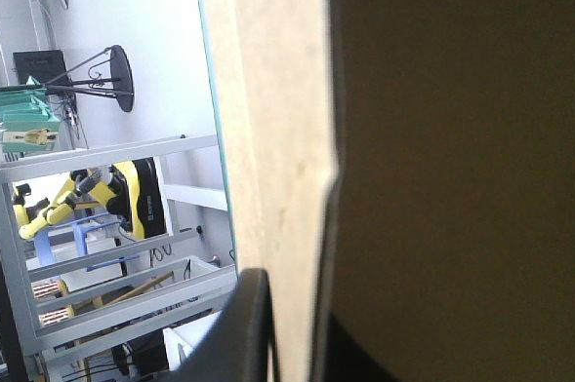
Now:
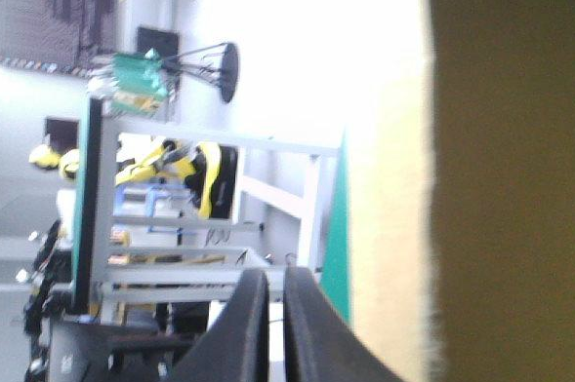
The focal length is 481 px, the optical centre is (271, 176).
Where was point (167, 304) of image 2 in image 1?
[122, 345]
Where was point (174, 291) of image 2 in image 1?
[123, 331]
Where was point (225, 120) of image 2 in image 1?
[132, 130]
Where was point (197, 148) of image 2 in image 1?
[111, 168]
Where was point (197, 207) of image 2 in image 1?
[129, 229]
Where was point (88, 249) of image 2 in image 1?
[10, 323]
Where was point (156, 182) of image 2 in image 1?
[82, 215]
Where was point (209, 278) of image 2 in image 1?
[158, 304]
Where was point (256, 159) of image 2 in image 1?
[174, 163]
